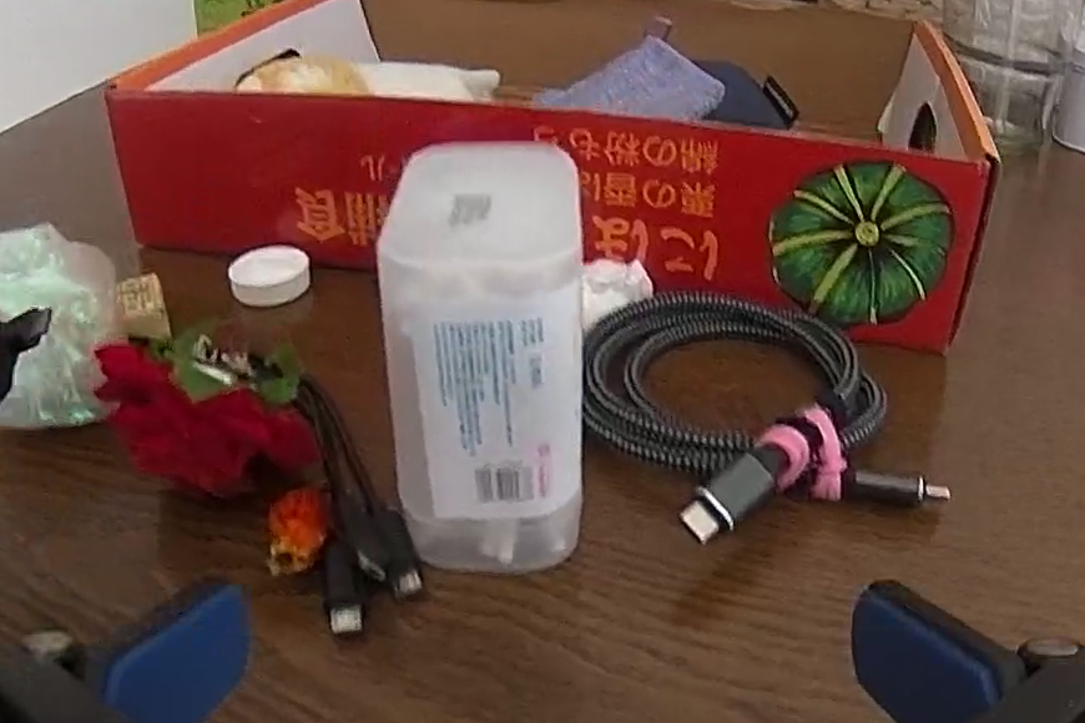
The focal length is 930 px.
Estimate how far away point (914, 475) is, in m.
0.247
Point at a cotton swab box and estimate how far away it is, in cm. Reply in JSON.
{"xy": [484, 342], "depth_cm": 18.1}
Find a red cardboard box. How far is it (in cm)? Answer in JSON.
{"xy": [253, 180], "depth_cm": 32.8}
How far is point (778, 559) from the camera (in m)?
0.220
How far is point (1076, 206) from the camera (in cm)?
41.6
